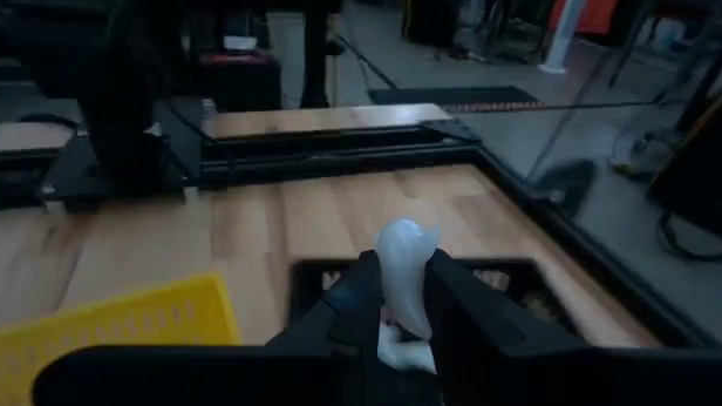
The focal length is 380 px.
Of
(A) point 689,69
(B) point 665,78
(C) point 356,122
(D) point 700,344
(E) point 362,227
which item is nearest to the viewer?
(D) point 700,344

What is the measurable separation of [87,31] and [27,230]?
0.548ft

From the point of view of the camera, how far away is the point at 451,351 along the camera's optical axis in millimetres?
82

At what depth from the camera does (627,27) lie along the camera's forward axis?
3.578 m

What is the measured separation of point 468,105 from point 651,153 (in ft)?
3.677

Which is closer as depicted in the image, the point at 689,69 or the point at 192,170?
the point at 192,170

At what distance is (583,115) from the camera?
2.702 metres

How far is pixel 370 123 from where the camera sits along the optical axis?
0.510 meters

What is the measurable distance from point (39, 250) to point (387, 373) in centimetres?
27.7

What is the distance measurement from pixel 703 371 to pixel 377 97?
106.25 inches

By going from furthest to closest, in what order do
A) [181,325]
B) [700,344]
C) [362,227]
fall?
[362,227], [700,344], [181,325]

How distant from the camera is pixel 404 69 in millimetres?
3244

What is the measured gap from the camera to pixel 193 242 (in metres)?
0.308

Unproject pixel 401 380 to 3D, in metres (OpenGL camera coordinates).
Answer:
(0.023, -0.103, -0.221)

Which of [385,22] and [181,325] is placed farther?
[385,22]

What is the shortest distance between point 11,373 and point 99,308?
46 mm

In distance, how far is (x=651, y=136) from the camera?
2.242 metres

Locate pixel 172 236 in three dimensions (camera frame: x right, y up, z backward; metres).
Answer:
(-0.154, -0.027, -0.311)

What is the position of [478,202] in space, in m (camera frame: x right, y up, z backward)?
(0.119, 0.001, -0.384)

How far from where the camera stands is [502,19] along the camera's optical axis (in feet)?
12.492

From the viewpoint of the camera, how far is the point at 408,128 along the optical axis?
1.559ft

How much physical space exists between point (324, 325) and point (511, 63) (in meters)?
4.148

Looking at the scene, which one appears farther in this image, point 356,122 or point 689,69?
point 689,69
